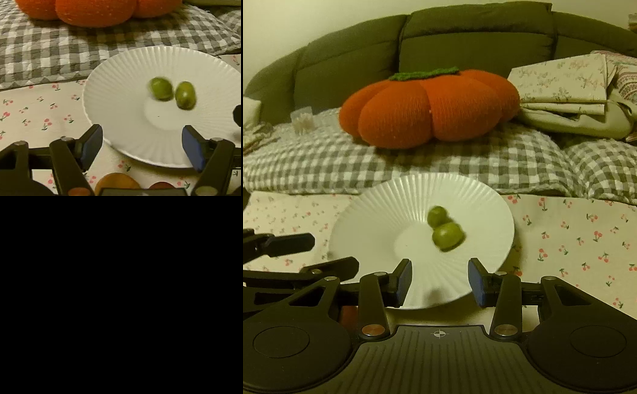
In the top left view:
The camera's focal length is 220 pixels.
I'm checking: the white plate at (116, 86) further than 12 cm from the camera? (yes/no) yes
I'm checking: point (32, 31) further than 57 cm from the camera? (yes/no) no
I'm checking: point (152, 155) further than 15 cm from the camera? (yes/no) yes
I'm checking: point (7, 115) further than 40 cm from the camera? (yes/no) no
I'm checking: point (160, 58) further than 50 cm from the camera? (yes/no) no
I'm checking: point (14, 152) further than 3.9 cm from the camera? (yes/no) yes
